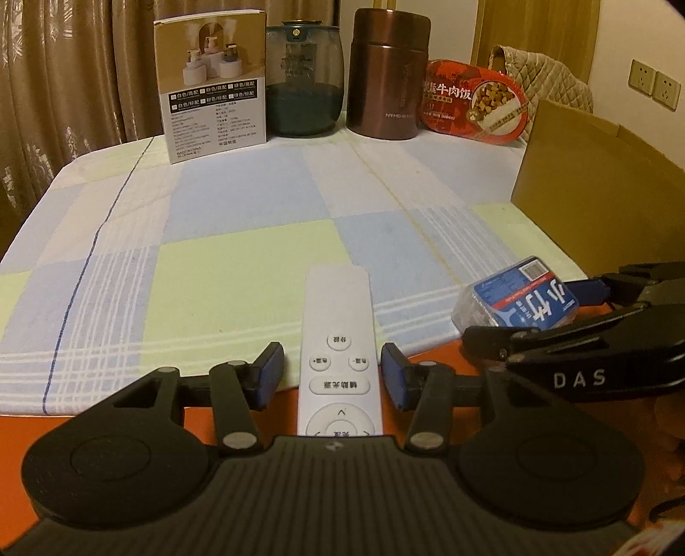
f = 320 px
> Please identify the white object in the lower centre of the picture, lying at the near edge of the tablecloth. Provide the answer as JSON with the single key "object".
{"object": "remote control"}
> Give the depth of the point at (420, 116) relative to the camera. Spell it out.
forty-six centimetres
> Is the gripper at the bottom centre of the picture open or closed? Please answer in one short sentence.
The gripper is open, with its two fingers apart.
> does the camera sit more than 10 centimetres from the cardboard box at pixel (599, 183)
yes
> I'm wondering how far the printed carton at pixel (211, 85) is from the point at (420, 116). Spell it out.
thirty-two centimetres
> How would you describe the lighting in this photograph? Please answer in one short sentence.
The scene has somewhat dim, warm indoor lighting.
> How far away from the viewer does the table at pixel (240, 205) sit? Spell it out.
twenty-eight centimetres
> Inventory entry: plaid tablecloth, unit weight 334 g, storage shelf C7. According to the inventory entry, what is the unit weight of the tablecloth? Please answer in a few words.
334 g
